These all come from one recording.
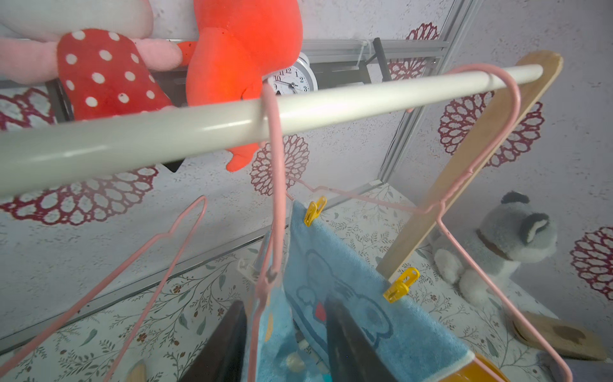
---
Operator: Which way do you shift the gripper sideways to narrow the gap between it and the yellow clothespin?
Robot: right
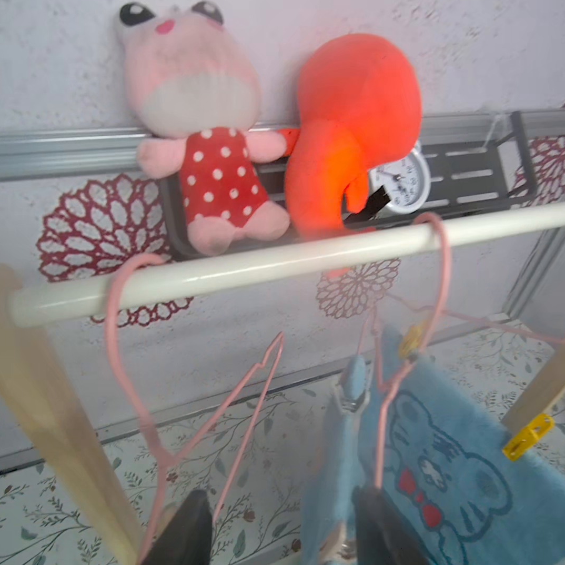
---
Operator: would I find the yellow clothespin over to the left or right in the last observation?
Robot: right
